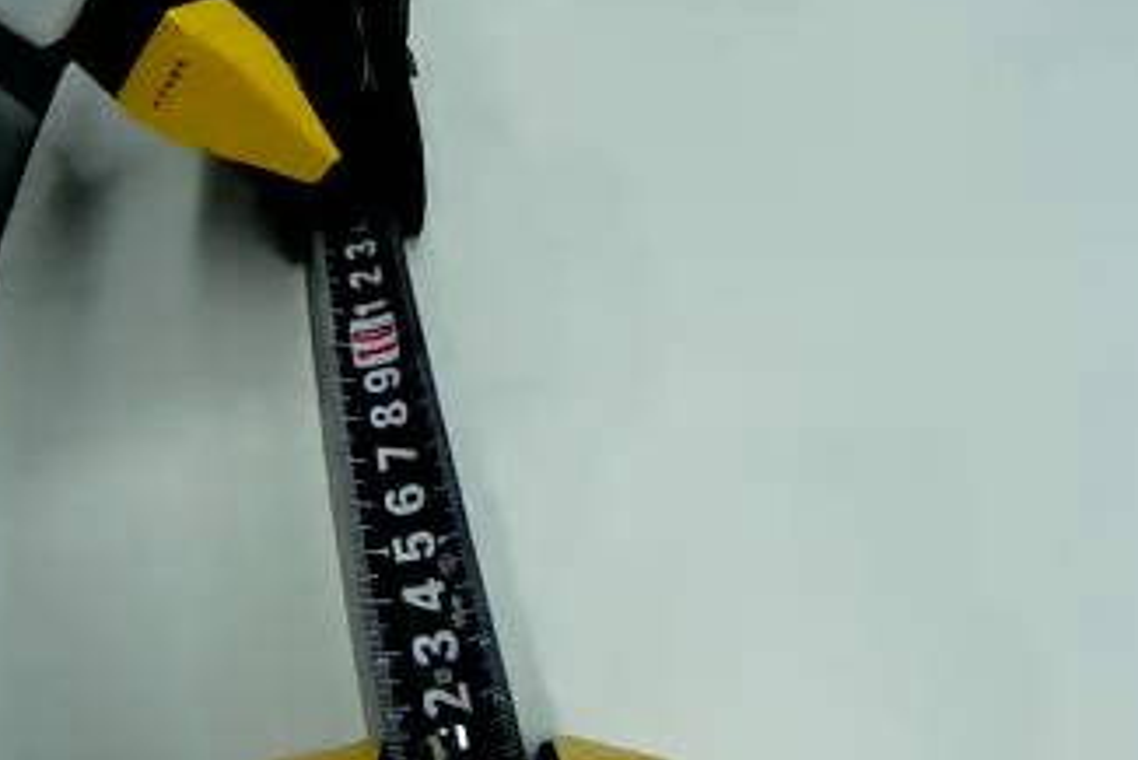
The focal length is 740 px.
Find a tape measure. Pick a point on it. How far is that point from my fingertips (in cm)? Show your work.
Where the fingertips would meet: at (497, 736), depth ≈ 12.5 cm
Tape measure: at (435, 684), depth ≈ 12.0 cm
Forward = object depth − fingertip depth = 12.0 − 12.5 = -0.5 cm
Right of the fingertips ≈ -1.1 cm
Down from the fingertips ≈ -1.3 cm
Straight-line distance = √(forward² + right² + down²) = √((-0.5)² + (-1.1)² + (-1.3)²) = 1.8 cm
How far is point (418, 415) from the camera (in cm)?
14.9
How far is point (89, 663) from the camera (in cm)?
14.1
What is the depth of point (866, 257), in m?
0.18
